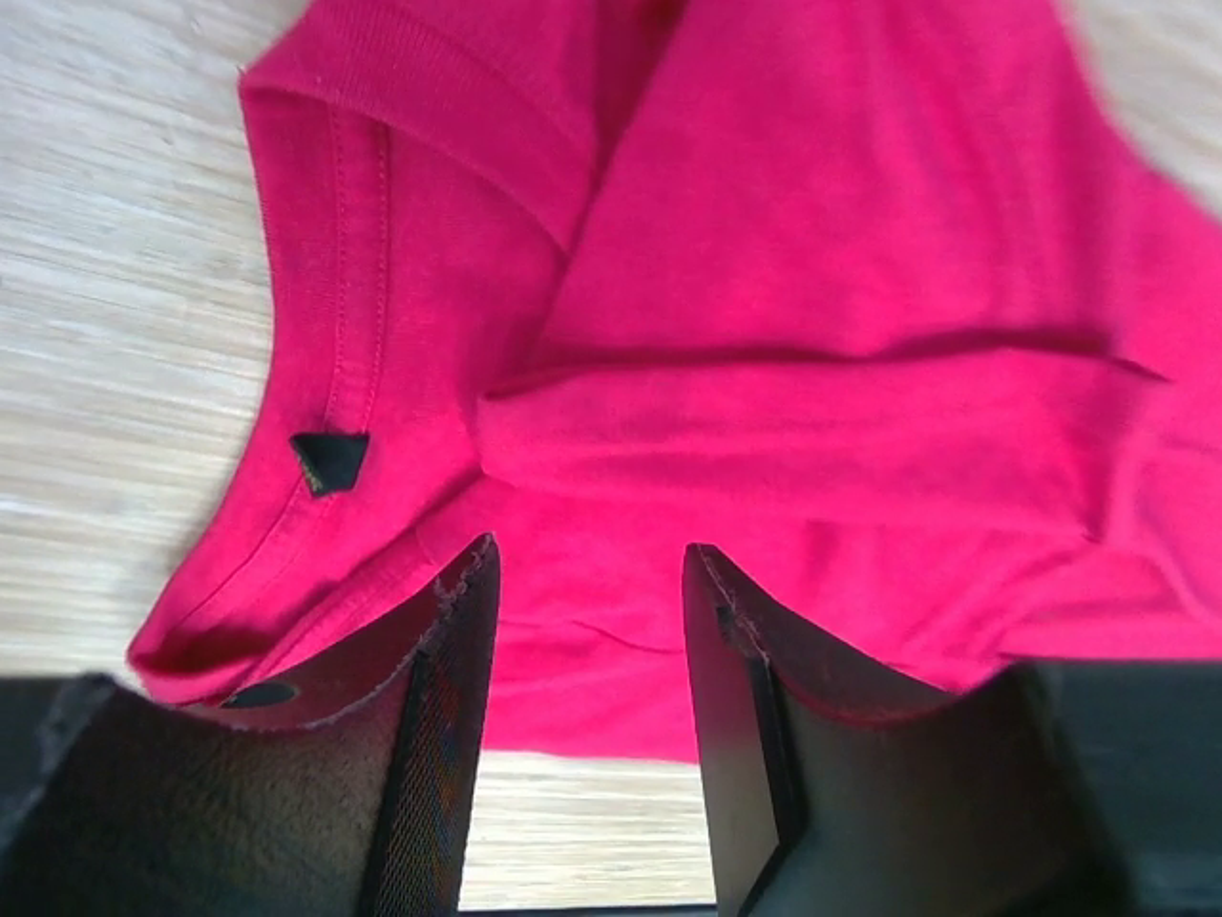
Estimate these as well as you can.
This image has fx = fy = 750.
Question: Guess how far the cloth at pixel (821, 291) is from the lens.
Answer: 6.5 inches

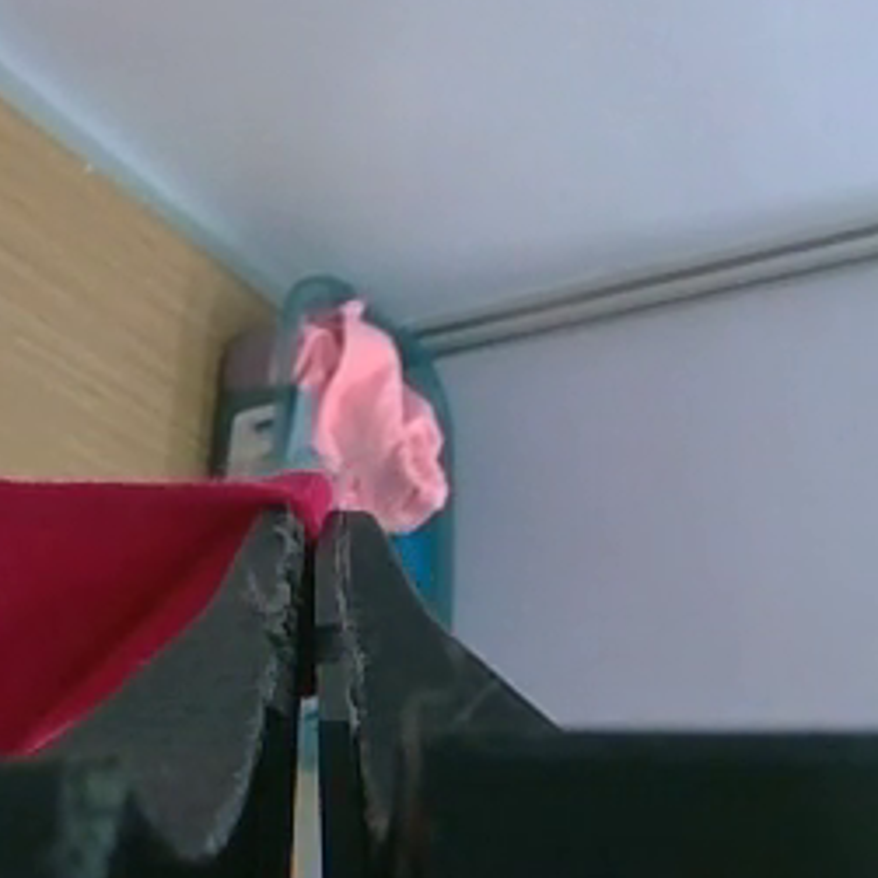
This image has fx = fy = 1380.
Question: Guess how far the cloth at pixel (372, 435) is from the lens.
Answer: 40.8 inches

